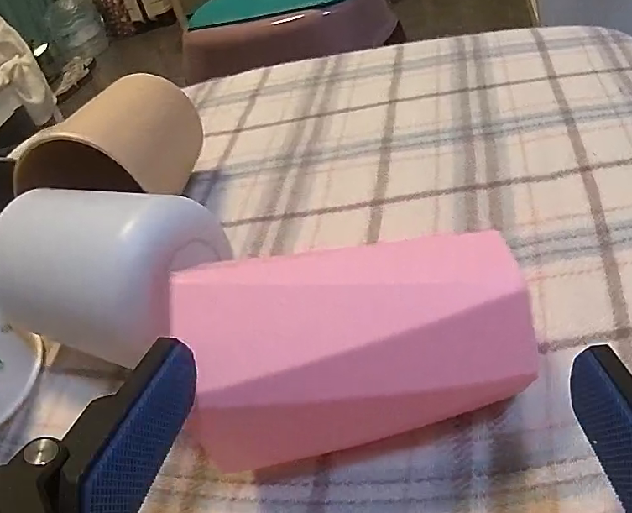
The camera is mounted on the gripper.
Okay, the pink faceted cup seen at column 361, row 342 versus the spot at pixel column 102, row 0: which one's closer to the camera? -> pink faceted cup seen at column 361, row 342
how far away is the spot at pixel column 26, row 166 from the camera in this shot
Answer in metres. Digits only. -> 0.228
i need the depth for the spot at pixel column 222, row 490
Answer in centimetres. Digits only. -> 16.5
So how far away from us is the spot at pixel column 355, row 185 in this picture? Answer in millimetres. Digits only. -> 260
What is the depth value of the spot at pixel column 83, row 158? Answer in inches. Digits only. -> 9.0
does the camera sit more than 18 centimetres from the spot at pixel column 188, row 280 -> no
